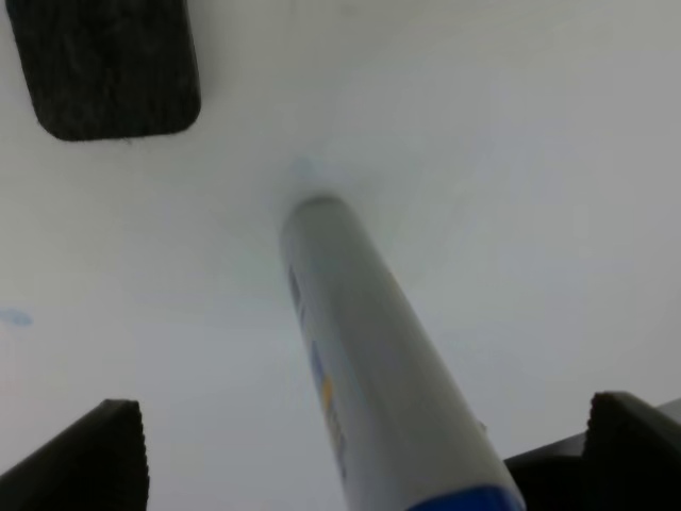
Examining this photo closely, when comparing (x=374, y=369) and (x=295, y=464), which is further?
(x=295, y=464)

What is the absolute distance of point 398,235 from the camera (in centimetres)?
25.8

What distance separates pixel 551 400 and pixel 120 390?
20.0 cm

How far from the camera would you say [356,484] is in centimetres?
13.4

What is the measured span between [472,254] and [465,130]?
0.178 feet

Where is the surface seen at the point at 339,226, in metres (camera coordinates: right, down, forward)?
(-0.002, -0.012, 0.225)

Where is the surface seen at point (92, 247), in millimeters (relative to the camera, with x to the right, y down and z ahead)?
(-92, -4, 236)

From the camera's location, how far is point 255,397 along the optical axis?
0.931ft

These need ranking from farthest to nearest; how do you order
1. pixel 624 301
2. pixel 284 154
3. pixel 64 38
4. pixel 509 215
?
pixel 624 301, pixel 509 215, pixel 284 154, pixel 64 38

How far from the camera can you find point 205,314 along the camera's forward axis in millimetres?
258

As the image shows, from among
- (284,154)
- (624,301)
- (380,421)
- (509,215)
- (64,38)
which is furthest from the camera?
(624,301)

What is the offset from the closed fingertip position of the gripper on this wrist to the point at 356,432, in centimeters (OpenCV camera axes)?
(-0.1, 0.8, 1.8)

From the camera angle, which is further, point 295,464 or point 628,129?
point 295,464

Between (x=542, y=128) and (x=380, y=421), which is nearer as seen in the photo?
(x=380, y=421)

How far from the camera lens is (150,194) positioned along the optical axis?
230mm

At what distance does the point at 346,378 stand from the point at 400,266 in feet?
0.374

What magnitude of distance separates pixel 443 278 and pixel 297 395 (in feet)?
0.274

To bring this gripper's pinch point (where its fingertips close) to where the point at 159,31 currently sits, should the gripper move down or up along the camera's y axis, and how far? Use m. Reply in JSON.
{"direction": "up", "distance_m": 0.096}

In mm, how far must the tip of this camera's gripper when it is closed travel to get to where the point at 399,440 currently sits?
13

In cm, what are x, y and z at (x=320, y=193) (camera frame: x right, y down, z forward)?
(-1.0, -2.5, 24.3)

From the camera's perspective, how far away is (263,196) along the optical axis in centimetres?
23.9

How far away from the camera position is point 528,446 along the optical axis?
1.107 ft

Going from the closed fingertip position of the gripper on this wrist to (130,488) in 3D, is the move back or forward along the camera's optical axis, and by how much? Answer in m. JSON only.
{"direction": "back", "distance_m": 0.018}

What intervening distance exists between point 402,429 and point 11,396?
7.57 inches

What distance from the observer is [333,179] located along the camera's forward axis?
0.241 m

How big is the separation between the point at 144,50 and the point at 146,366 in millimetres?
130

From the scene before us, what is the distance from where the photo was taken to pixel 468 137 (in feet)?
0.798
